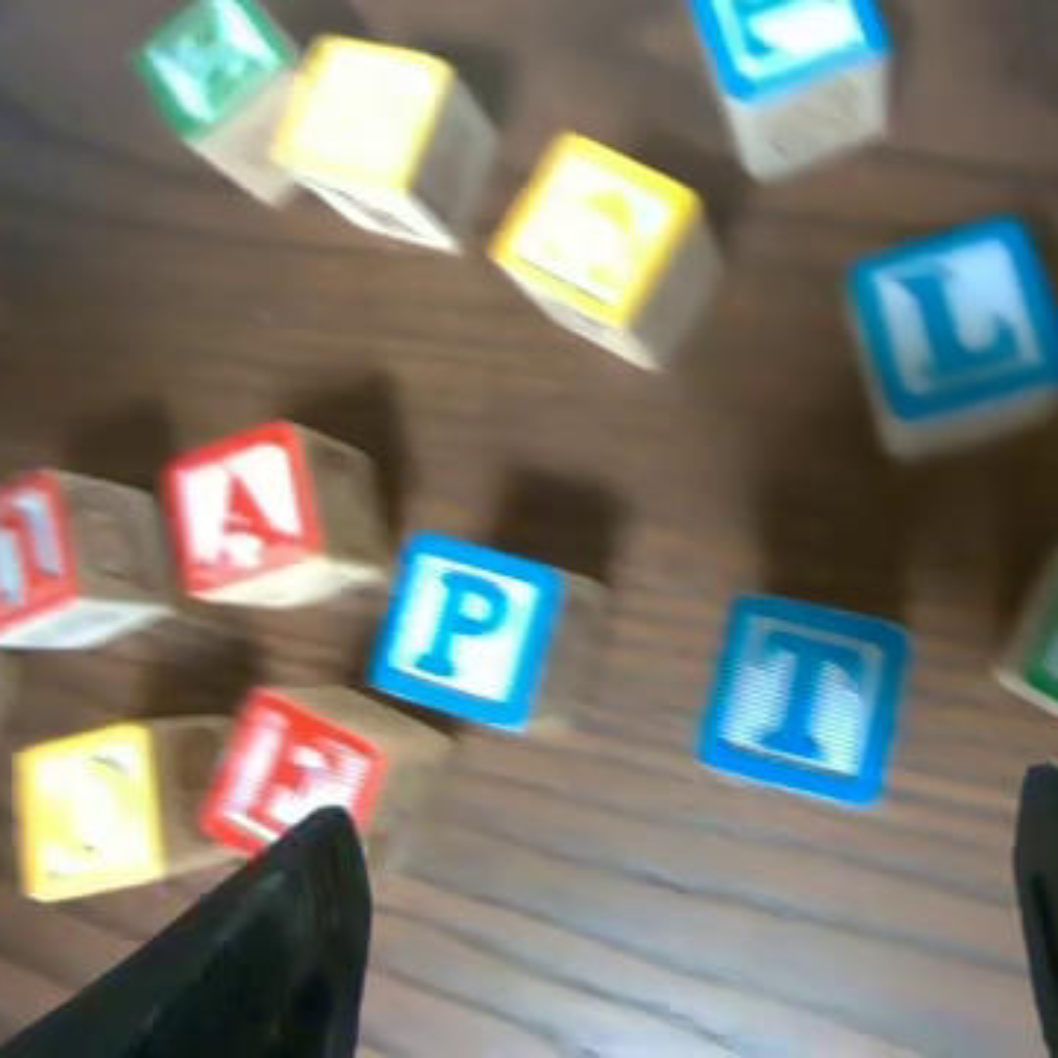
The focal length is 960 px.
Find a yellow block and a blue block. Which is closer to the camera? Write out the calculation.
Yellow block: pixel (92, 850), depth: about 18.4 cm
Blue block: pixel (809, 674), depth: about 15.8 cm
Depths: 15.8 < 18.4
Answer: blue block
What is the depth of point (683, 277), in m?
0.19
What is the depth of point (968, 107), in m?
0.20
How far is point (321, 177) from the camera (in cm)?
19.8
